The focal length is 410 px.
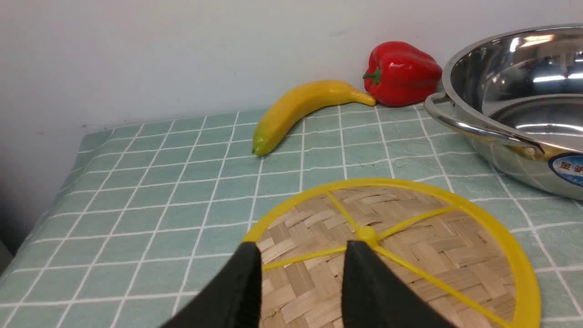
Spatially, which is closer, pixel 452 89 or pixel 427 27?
pixel 452 89

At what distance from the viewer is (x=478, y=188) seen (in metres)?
0.369

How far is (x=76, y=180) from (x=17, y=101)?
180 mm

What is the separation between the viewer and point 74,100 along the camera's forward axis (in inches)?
22.49

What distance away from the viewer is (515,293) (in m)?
0.259

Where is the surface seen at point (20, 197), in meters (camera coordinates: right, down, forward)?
(-0.448, 0.047, 0.678)

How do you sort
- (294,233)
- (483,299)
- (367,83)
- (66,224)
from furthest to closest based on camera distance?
(367,83), (66,224), (294,233), (483,299)

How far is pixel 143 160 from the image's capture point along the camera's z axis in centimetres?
50.2

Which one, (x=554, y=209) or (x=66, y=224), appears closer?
(x=554, y=209)

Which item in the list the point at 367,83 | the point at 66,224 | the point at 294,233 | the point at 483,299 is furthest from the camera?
the point at 367,83

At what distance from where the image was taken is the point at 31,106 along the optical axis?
1.893ft

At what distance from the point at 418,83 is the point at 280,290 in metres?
0.314

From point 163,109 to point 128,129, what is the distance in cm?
5.6

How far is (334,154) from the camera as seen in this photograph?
44.6 centimetres

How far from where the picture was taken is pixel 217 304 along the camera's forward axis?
0.081 metres

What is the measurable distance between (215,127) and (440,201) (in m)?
0.315

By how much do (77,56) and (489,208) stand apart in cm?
51.3

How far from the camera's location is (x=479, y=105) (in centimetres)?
44.7

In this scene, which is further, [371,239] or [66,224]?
[66,224]

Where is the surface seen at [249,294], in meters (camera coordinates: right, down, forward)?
(-0.010, 0.029, 0.093)

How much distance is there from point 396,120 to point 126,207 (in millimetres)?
315

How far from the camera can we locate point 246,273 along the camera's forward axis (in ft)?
0.309

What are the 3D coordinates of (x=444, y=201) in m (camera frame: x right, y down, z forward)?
(0.124, 0.026, 0.339)
